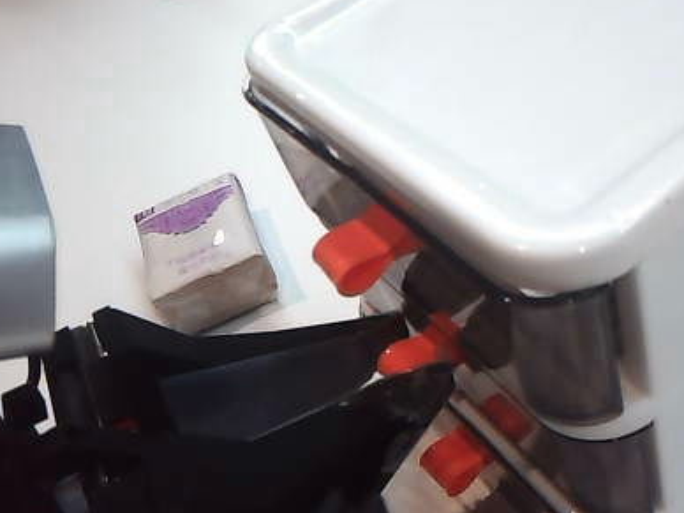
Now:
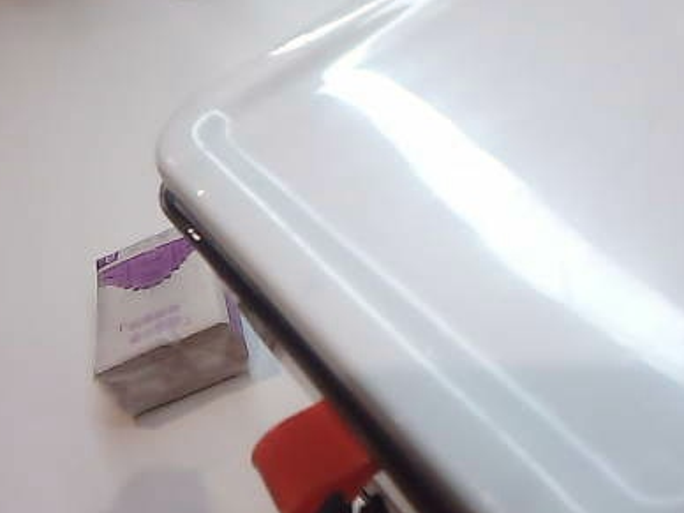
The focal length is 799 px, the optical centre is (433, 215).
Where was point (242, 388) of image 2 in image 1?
[274, 312]
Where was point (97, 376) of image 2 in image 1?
[153, 302]
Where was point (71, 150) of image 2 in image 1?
[83, 133]
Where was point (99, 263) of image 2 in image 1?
[137, 217]
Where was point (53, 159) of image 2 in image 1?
[67, 141]
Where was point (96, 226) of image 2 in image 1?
[118, 195]
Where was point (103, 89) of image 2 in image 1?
[105, 79]
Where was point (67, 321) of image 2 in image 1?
[105, 273]
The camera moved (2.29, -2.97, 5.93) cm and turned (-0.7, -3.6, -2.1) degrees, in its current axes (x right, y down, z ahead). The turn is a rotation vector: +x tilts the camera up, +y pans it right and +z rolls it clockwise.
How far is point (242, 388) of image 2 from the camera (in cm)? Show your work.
Same point in image 1: (274, 312)
Lens distortion: small
With the camera's turn undone = (274, 312) rotated by (0.7, 3.6, 2.1) degrees = (323, 296)
Disparity in y = 296 - 388 = -92 px
Pixels from centre = 296 - 215 = 81 px
Depth = (focal length * move down - pixels from centre * move ahead) / disparity = (799 * (-2.97) - 81 * 5.93) / (-92) = (-2373.03 - 480.33) / (-92) = -2853.36 / (-92) = 31.0 cm
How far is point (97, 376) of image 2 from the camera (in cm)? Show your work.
Same point in image 1: (153, 302)
Lens distortion: small
With the camera's turn undone = (153, 302) rotated by (0.7, 3.6, 2.1) degrees = (206, 281)
Disparity in x = 206 - 97 = 109 px
Pixels from centre = 206 - 433 = -227 px
Depth = (focal length * move right - pixels from centre * move ahead) / disparity = (799 * 2.29 - (-227) * 5.93) / 109 = (1829.71 - (-1346.11)) / 109 = 3175.82 / 109 = 29.1 cm
